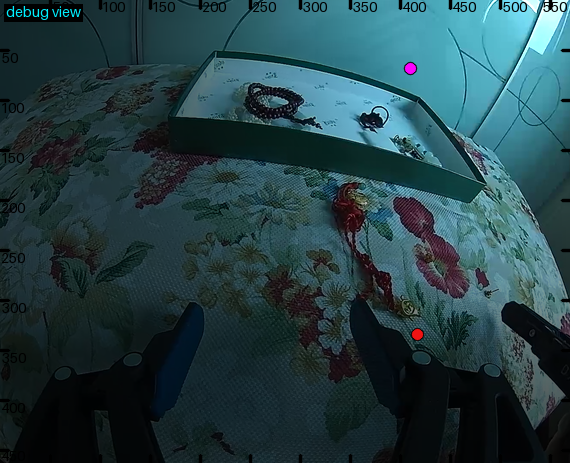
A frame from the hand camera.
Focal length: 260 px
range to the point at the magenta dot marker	374 mm.
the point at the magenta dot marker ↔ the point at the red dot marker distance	452 mm.
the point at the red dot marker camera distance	150 mm.
